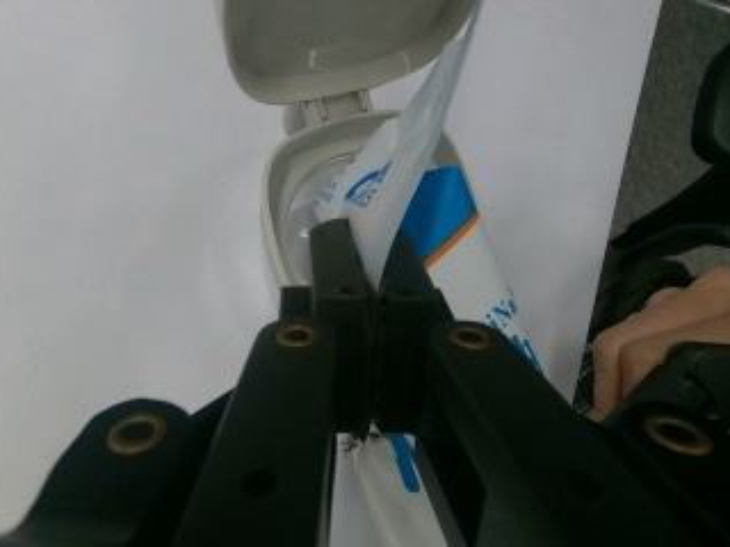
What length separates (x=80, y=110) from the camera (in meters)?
0.26

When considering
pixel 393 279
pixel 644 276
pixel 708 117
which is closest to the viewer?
pixel 393 279

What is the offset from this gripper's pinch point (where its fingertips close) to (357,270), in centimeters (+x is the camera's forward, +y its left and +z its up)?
(-1.4, 0.2, 0.3)

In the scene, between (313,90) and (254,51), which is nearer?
(254,51)

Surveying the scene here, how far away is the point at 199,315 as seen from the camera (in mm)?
254

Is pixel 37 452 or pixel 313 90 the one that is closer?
pixel 313 90

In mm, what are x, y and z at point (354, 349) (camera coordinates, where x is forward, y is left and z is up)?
(87, 2, -13)

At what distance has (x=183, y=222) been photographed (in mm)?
259

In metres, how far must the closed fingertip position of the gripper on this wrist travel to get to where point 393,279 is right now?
0.02

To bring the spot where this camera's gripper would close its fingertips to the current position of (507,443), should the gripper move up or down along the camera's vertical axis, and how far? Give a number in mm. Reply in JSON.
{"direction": "down", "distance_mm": 18}

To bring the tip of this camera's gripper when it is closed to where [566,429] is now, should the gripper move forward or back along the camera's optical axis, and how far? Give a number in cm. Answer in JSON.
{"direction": "back", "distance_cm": 5.0}

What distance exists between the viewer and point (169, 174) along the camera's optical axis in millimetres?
261

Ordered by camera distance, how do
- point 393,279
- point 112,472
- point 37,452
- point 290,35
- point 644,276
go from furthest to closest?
point 644,276 > point 37,452 > point 290,35 > point 393,279 > point 112,472

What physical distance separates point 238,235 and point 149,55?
0.12 metres

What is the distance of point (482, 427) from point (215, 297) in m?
0.22

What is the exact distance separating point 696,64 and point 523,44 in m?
1.06

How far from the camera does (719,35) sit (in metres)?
1.14

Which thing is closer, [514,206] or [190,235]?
[190,235]

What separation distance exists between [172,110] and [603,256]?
0.859 ft

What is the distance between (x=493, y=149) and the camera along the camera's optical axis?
0.30 metres

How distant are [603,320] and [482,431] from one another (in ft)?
1.20

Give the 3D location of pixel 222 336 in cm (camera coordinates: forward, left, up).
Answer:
(25.5, 7.5, -3.3)

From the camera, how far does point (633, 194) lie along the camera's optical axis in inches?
41.04

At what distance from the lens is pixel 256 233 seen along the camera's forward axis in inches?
10.48

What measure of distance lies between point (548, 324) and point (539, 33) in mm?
179

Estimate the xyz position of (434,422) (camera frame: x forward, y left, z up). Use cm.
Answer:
(8.2, -1.1, -2.5)

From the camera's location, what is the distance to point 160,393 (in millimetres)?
246
